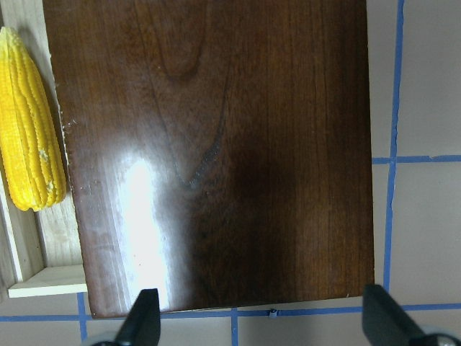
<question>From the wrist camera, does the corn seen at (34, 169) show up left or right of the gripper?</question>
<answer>left</answer>
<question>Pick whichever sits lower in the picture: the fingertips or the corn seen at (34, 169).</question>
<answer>the fingertips</answer>
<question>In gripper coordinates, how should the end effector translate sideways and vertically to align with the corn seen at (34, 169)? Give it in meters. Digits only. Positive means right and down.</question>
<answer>[-0.217, -0.041]</answer>
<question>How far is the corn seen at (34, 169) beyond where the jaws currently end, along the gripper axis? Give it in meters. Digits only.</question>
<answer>0.185</answer>
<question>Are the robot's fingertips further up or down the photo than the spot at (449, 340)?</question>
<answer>up</answer>
